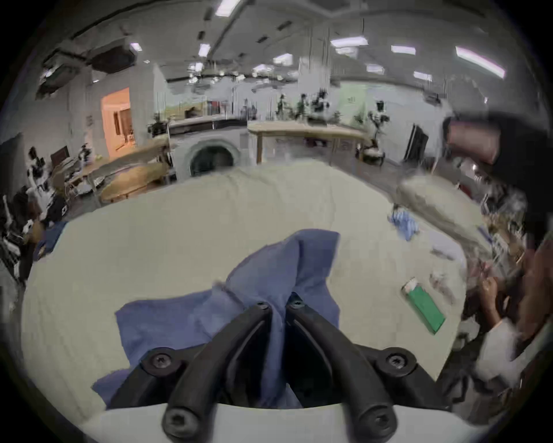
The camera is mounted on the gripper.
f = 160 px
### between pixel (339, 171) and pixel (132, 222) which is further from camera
Pixel (339, 171) is farther.

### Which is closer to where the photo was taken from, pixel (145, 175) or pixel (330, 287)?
Pixel (330, 287), I think.

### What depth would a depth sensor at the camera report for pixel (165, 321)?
The camera is 186 mm from pixel (165, 321).

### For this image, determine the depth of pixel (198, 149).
Maybe 1019 mm.

